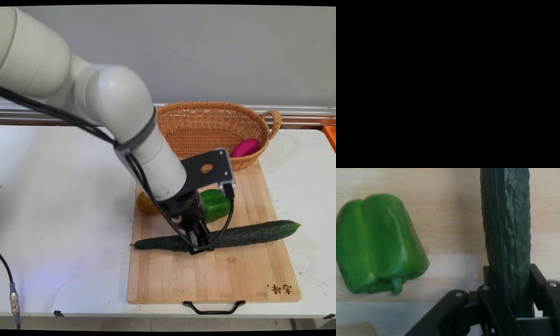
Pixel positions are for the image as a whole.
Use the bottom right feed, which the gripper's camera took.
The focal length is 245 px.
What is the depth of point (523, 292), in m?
0.156
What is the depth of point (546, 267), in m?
0.257
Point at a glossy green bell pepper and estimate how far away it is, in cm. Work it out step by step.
Pixel: (378, 243)
Edges: (357, 199), (396, 294)
Size in the image = √((396 − 357)² + (294 − 199)²) = 103 px
True size ≈ 9.2 cm
Depth = focal length × true size / size in the image = 245 × 9.2 / 103 = 21.9 cm
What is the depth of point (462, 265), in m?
0.252
